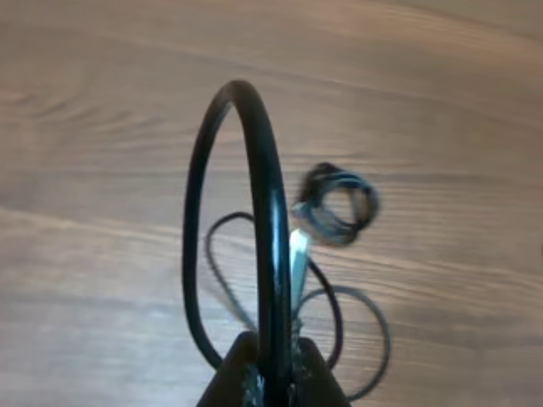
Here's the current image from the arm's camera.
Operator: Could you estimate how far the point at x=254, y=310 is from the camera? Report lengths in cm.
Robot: 52.4
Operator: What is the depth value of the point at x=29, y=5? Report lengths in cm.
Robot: 57.3
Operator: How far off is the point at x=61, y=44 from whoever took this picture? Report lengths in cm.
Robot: 56.7
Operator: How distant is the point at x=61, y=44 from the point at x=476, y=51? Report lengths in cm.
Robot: 54.8
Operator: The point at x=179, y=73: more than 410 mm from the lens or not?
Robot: yes
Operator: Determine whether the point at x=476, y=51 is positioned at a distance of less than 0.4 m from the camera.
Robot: no
